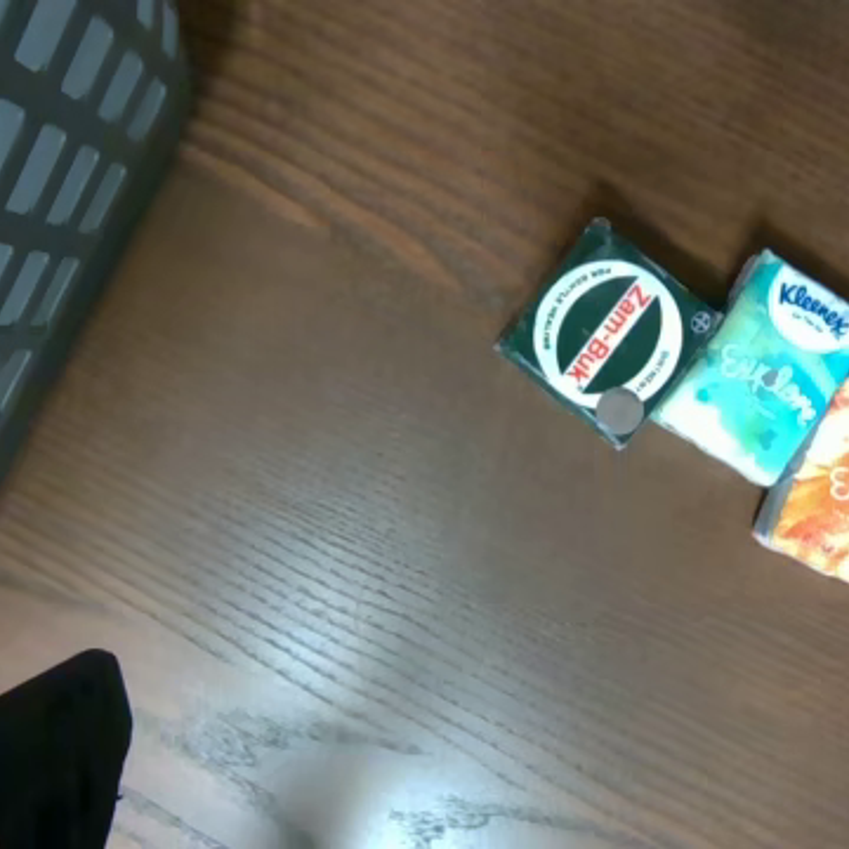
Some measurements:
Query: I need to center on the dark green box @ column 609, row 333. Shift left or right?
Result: Right.
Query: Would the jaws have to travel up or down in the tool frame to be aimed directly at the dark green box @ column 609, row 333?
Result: Down.
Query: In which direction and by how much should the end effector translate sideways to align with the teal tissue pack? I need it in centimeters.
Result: 9.5 centimeters to the right.
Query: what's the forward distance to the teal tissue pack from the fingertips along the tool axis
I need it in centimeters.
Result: Approximately 18.5 centimeters.
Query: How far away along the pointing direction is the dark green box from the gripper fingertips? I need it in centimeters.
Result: Approximately 20.0 centimeters.
